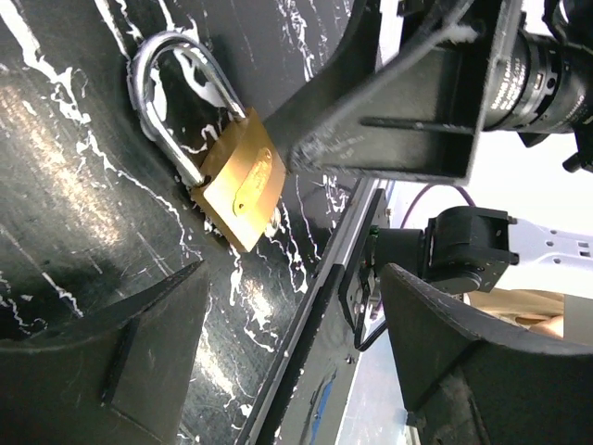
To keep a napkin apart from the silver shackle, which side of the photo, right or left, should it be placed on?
right
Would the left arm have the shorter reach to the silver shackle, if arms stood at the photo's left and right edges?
yes
